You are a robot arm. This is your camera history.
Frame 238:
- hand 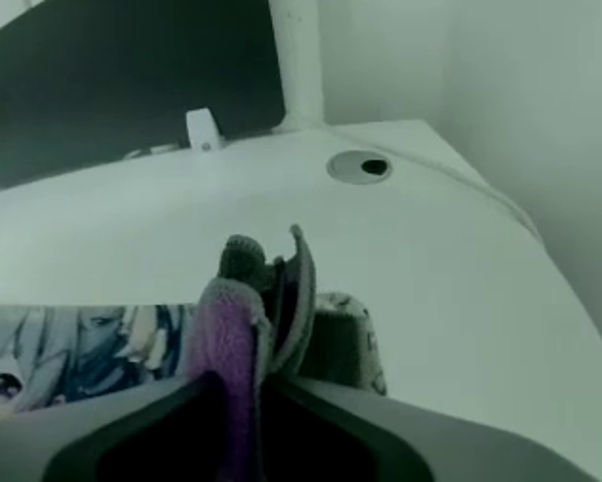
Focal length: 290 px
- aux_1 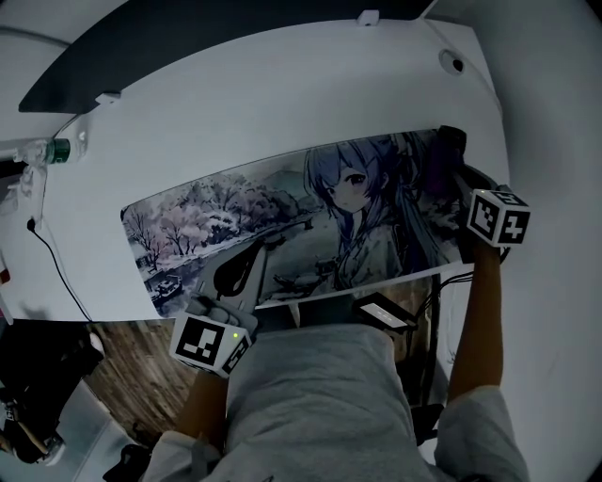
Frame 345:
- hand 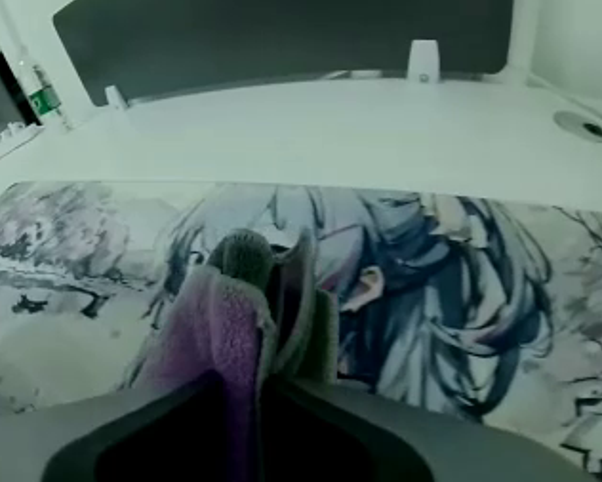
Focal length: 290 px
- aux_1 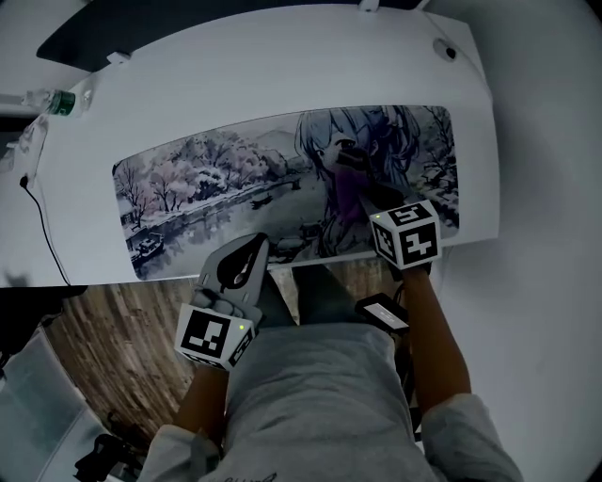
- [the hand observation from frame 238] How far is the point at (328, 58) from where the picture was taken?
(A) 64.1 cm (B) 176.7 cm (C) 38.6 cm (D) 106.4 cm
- (C)
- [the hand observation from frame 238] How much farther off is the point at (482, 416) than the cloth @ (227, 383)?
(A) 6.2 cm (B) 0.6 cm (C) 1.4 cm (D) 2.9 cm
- (D)
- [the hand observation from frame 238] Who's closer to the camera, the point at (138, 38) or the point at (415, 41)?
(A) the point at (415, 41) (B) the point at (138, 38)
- (B)
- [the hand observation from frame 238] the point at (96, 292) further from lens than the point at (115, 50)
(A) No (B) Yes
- (A)
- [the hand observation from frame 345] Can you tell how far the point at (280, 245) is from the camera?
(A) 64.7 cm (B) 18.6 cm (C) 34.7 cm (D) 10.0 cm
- (B)
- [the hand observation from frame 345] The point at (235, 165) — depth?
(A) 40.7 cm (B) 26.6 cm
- (B)
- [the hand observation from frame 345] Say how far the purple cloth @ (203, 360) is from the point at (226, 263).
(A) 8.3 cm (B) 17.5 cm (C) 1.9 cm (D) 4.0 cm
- (D)
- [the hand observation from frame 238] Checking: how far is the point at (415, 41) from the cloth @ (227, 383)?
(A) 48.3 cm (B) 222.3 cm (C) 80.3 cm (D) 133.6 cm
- (A)
